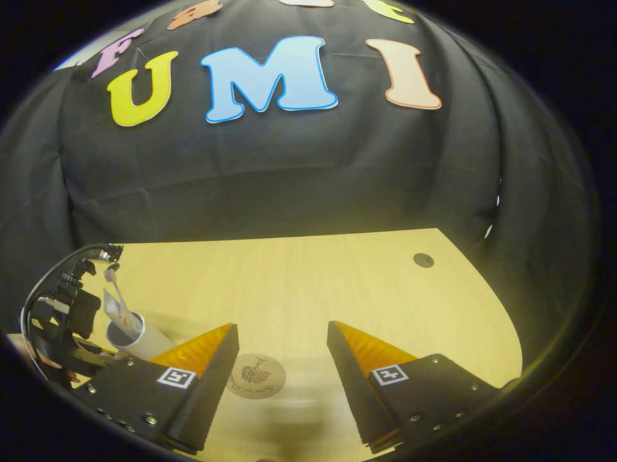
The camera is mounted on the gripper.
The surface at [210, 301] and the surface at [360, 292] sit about 11.7 inches from each other.
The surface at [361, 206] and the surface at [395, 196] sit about 4.2 inches from each other.
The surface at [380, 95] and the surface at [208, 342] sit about 24.3 inches from each other.
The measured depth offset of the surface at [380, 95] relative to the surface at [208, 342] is 11.8 inches.
